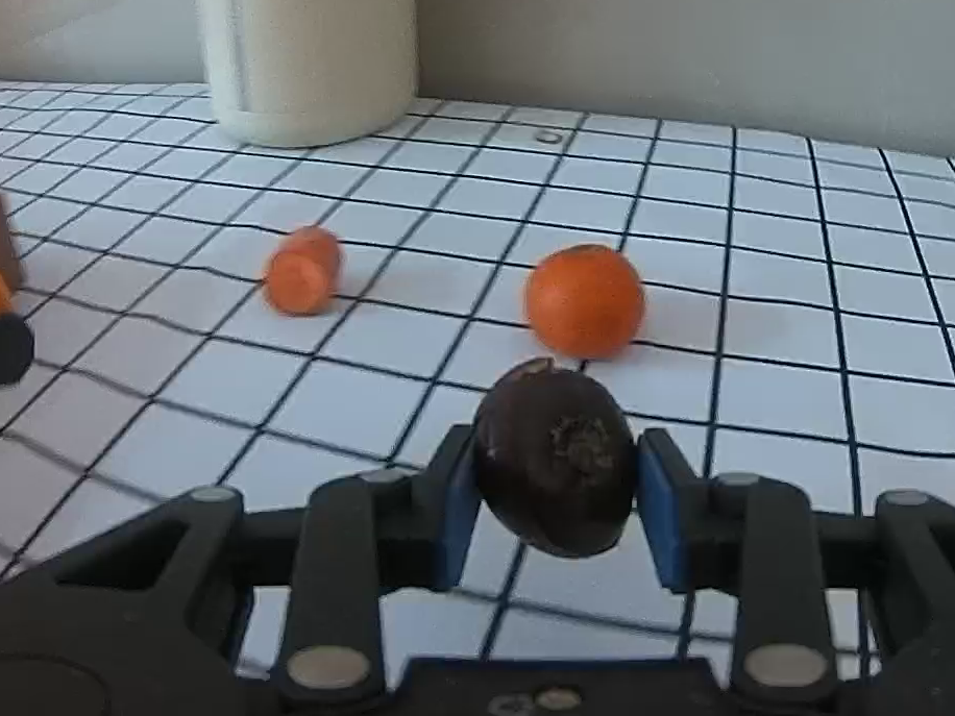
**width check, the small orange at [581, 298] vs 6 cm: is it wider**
no

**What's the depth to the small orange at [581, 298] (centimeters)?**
It's roughly 26.8 cm from the lens.

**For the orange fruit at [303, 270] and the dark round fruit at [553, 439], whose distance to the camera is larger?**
The orange fruit is further.

